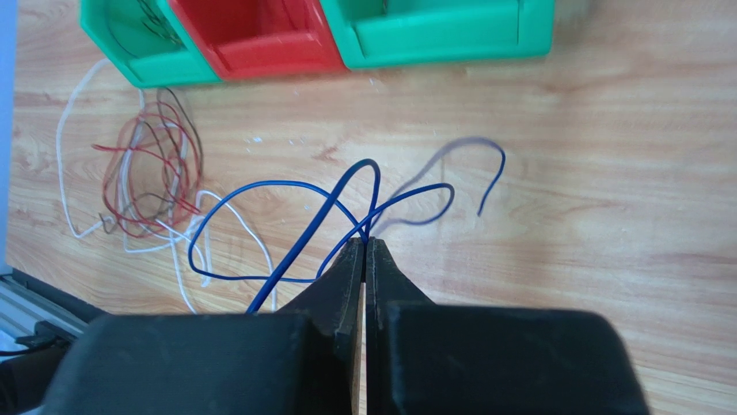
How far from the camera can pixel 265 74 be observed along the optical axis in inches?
11.06

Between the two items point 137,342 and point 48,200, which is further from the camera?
point 48,200

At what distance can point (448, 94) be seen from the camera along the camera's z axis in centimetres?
23.9

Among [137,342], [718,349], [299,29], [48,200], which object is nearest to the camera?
[137,342]

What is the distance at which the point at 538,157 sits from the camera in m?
0.214

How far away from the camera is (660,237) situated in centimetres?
18.6

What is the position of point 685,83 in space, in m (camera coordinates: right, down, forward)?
(0.159, -0.061, 0.182)

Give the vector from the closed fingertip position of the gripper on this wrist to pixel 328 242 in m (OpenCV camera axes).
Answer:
(-0.026, 0.011, 0.135)

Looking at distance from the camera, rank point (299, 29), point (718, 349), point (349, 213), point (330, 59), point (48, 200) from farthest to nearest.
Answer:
point (48, 200), point (299, 29), point (349, 213), point (330, 59), point (718, 349)

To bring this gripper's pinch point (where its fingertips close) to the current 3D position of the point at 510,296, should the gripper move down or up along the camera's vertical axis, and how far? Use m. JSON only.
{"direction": "down", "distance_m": 0.037}

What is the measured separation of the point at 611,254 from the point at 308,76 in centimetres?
23.9

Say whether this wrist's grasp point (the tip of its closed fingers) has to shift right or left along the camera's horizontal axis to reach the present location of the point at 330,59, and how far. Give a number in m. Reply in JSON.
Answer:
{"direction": "left", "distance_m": 0.021}

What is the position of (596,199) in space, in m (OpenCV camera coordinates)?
(0.126, -0.004, 0.200)

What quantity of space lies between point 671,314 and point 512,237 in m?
0.083

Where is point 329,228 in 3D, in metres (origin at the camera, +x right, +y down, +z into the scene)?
(-0.026, 0.017, 0.284)

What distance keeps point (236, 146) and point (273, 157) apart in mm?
46

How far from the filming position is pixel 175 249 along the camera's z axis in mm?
374

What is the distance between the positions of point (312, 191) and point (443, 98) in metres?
0.120

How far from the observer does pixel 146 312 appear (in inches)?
15.66

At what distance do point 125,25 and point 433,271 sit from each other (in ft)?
1.123

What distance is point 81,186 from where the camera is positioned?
0.466 m

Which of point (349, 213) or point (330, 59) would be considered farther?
point (349, 213)

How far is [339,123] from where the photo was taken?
0.916 feet

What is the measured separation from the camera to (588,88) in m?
0.201

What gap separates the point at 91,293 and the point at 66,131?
8.52 inches

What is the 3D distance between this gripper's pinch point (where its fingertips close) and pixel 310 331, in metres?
0.109

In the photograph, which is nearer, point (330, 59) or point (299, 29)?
point (330, 59)
